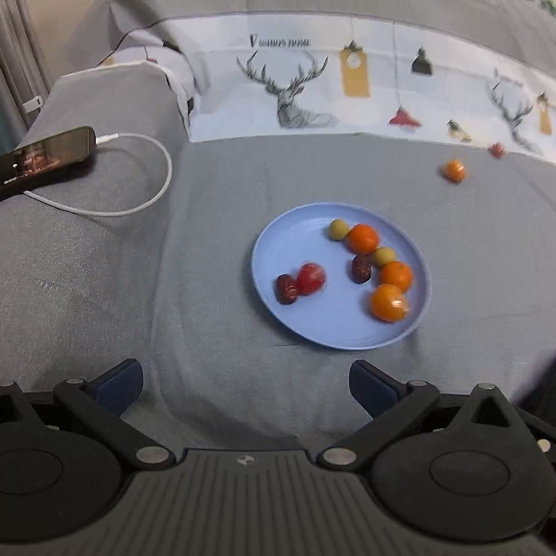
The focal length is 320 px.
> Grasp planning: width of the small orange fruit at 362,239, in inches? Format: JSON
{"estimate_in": 1.5}
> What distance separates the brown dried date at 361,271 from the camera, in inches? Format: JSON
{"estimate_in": 13.1}
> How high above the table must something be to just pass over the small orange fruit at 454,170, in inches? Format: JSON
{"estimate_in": 1.1}
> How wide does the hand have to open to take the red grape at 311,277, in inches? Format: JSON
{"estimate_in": 1.2}
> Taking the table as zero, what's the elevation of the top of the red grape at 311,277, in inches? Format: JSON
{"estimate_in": 1.2}
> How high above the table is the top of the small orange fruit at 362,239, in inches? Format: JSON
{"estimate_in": 1.1}
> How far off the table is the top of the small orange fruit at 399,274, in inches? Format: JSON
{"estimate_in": 1.1}
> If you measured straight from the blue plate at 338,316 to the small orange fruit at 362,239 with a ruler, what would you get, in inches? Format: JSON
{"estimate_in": 4.0}
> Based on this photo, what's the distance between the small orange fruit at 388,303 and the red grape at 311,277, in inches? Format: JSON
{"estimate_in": 3.3}
